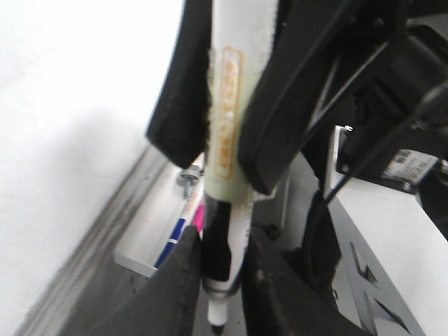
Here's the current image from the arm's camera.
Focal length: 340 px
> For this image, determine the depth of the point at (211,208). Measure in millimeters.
About 94 mm
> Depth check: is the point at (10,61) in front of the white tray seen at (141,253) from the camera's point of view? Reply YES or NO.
YES
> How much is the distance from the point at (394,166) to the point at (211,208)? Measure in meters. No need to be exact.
About 0.37 m
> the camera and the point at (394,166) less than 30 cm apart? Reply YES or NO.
NO
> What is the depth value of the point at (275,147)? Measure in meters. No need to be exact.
About 0.08 m
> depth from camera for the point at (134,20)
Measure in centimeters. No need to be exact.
About 28 cm
